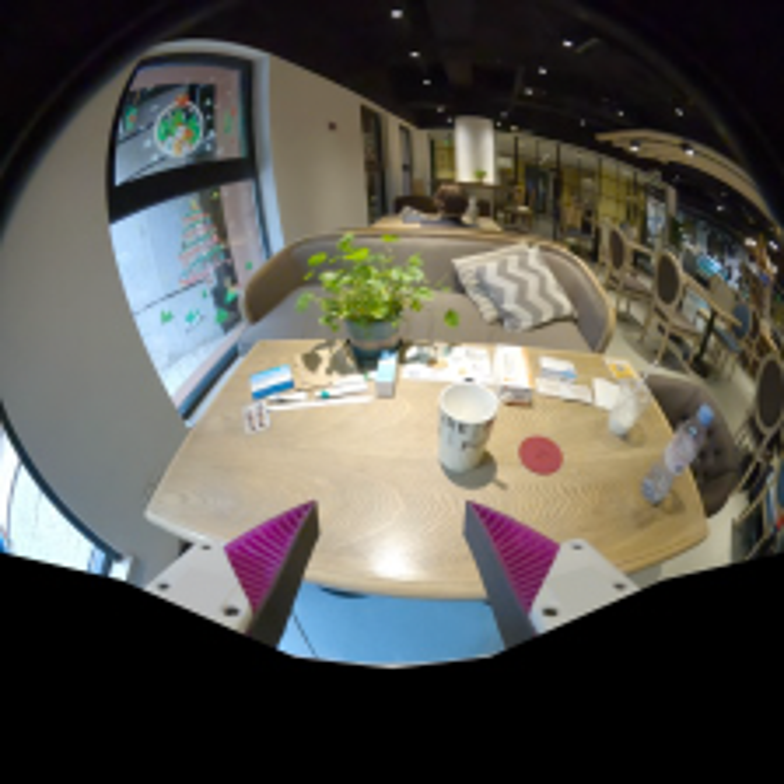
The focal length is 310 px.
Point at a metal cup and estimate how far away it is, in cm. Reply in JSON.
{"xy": [467, 428], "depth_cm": 42.5}
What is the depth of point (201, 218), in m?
1.104
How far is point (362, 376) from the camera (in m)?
0.714
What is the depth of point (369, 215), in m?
3.652
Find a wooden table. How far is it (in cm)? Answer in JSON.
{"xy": [351, 519], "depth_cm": 44.3}
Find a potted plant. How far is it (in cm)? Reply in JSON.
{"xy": [379, 295], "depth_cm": 63.4}
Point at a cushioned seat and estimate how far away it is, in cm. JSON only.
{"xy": [474, 330], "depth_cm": 129.8}
